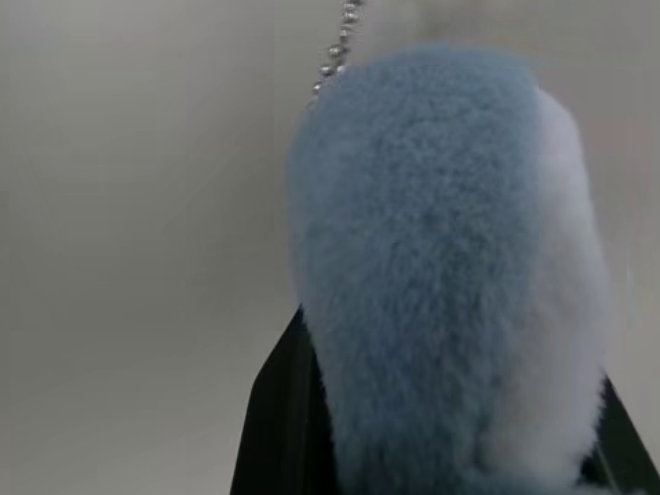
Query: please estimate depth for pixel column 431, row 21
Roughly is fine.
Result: 12 centimeters
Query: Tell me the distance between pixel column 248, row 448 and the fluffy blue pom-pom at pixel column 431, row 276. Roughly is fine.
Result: 3 centimeters
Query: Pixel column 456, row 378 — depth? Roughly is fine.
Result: 6 centimeters
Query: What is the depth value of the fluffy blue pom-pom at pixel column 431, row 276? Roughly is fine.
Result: 6 centimeters
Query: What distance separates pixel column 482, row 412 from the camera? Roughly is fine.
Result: 6 centimeters
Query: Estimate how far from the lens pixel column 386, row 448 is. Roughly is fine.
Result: 6 centimeters
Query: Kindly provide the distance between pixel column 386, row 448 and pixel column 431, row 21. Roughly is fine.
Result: 10 centimeters
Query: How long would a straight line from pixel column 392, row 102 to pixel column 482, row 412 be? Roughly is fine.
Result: 4 centimeters
